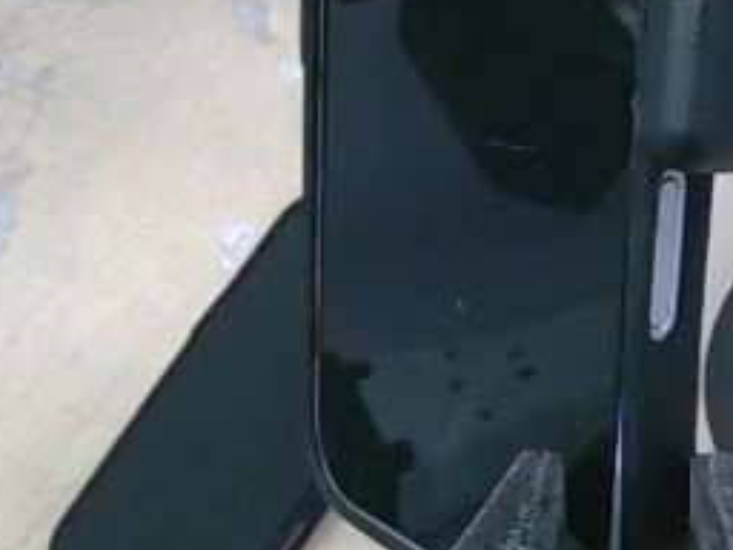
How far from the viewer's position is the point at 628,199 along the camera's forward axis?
0.433 feet

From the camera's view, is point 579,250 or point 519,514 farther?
point 579,250

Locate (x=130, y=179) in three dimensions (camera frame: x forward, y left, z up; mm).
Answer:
(484, 82, 34)

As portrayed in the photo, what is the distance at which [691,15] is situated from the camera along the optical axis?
0.382ft

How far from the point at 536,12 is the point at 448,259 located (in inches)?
1.34

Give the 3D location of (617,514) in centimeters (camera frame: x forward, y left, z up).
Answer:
(13.2, -2.7, -2.6)

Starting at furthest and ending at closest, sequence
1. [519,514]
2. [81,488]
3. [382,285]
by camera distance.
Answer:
[81,488] → [382,285] → [519,514]

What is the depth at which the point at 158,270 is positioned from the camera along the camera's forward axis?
46.2cm

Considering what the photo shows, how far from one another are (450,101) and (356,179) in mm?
23

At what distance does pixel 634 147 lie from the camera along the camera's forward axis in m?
0.127

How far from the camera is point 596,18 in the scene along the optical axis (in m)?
0.138

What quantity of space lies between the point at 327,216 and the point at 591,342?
0.057m

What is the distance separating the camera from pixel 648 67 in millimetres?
121

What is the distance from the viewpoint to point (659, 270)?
0.127 m

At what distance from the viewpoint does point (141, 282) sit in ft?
1.522

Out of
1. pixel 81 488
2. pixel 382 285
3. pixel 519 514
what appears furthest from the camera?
pixel 81 488

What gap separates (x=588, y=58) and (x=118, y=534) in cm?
31.3

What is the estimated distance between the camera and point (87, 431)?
0.451m

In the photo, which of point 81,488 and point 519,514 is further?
point 81,488

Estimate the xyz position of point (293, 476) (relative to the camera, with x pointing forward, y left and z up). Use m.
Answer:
(0.395, 0.021, -0.062)

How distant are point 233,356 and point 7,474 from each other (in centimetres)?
9.8

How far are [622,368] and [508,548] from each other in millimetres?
32
